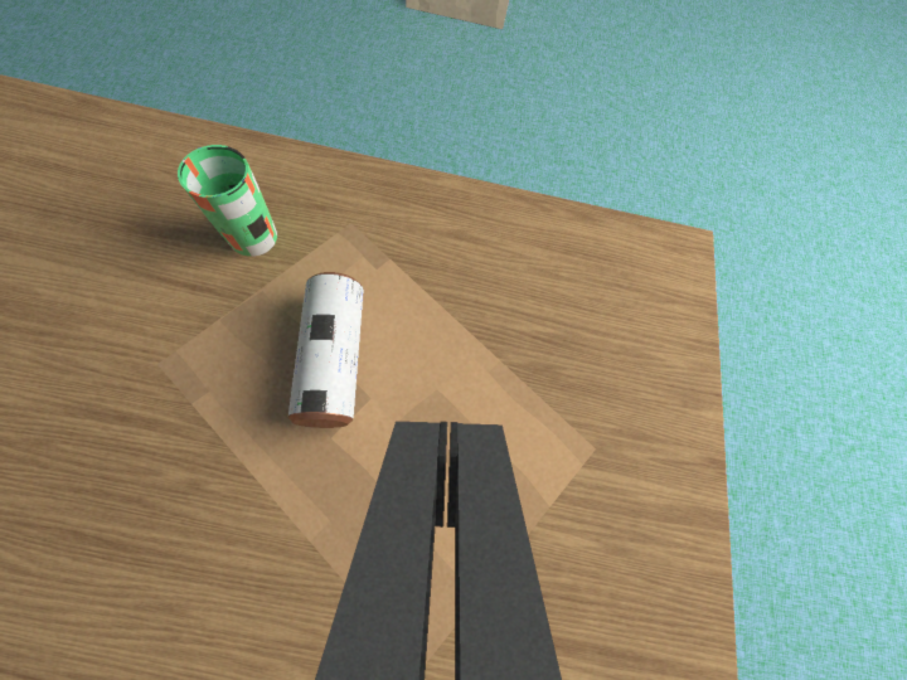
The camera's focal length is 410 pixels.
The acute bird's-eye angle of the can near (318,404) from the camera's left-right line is 90 degrees.
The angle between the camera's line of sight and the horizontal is 68 degrees.
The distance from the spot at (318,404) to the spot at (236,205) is 18.8cm.
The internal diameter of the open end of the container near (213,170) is 5.2cm.
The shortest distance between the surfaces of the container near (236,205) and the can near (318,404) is 7.3cm.
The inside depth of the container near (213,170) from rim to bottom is 8.9cm.
